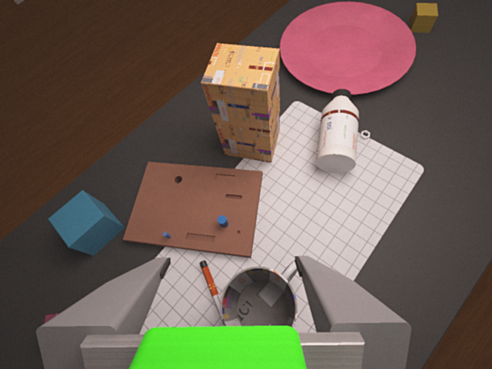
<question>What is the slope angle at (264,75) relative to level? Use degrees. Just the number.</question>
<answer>0</answer>
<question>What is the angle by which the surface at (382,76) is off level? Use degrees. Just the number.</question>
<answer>14</answer>
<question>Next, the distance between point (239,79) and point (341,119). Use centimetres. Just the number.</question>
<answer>17.3</answer>
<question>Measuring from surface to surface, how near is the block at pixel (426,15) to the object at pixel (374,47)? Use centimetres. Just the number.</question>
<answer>1.3</answer>
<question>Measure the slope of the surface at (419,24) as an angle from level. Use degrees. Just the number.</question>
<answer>90</answer>
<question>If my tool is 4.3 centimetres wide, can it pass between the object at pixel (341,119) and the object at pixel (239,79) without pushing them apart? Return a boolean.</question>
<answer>true</answer>
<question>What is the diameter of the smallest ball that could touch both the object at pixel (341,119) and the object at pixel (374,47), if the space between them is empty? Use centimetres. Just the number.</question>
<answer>1.4</answer>
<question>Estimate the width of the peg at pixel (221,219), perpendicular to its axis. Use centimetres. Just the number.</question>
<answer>1.2</answer>
